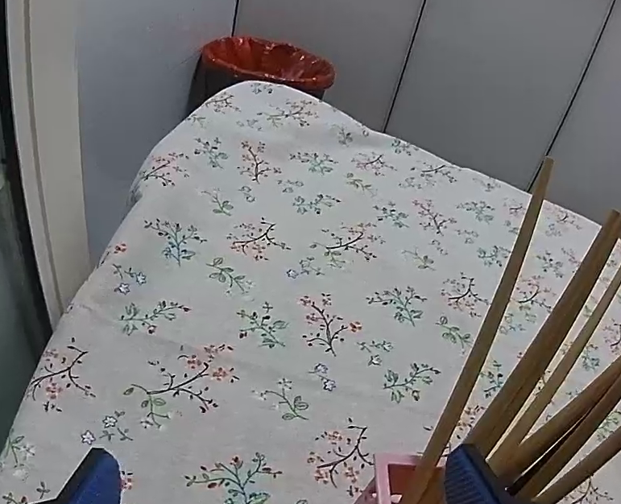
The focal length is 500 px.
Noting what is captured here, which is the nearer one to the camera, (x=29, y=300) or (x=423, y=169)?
(x=29, y=300)

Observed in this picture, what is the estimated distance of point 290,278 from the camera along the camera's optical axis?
414 millimetres

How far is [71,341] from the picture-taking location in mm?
309

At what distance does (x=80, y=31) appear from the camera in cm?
47.5

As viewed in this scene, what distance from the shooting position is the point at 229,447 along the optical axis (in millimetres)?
288

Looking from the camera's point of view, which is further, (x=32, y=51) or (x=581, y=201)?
(x=581, y=201)

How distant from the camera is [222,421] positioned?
301mm

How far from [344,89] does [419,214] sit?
0.674 meters

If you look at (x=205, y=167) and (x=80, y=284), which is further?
(x=205, y=167)

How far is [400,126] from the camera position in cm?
114.8

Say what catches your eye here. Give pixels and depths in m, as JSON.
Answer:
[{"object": "floral tablecloth", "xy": [259, 295], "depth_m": 0.393}]

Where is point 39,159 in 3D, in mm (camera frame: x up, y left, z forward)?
(63, 166, 273)

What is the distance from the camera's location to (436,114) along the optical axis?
3.660 feet

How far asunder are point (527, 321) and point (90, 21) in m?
0.569

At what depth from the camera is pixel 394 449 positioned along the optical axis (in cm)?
31.3

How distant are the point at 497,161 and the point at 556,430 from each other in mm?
1080

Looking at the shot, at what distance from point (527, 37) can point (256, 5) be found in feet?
1.966

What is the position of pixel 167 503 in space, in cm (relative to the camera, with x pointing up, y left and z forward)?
(-14.2, 8.2, 24.9)
